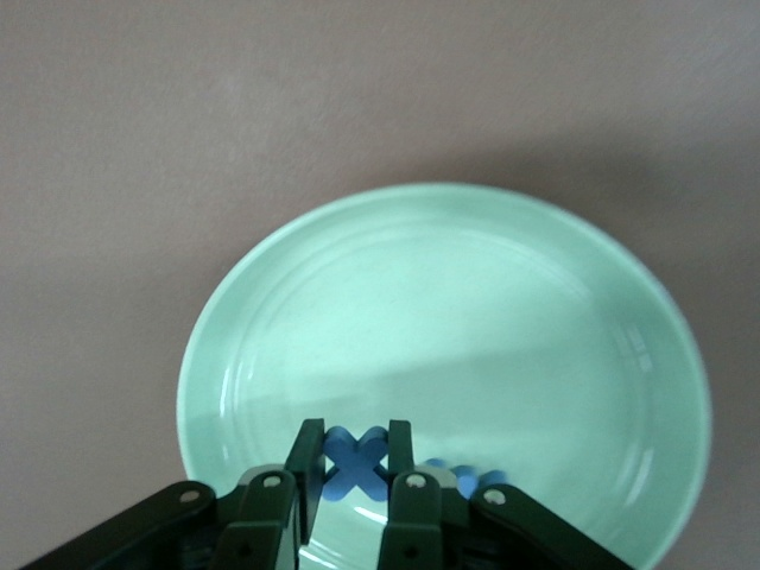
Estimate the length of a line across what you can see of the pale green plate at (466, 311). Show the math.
True size ~ 18.2 cm
Edge pixels: (202, 313), (709, 404)
Apparent size = sqrt((709 - 202)**2 + (404 - 313)**2) = 515 px
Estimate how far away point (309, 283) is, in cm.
18.5
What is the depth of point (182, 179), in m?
0.18
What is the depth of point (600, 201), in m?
0.17
